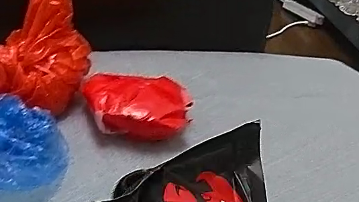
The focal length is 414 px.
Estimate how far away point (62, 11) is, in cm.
28.9
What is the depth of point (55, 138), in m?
0.27
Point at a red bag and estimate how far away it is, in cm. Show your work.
Pixel: (136, 103)
Edge pixels: (85, 105), (189, 111)
Apparent size = √((189 - 85)² + (111 - 105)²) = 104 px
Physical size ≈ 7.3 cm
Depth = focal length · physical size / apparent size = 414 · 7.3 / 104 = 29.1 cm
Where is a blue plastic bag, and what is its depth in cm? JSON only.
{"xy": [0, 151], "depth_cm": 24.9}
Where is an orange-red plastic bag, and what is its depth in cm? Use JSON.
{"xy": [23, 56], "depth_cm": 28.0}
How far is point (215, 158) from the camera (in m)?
0.14
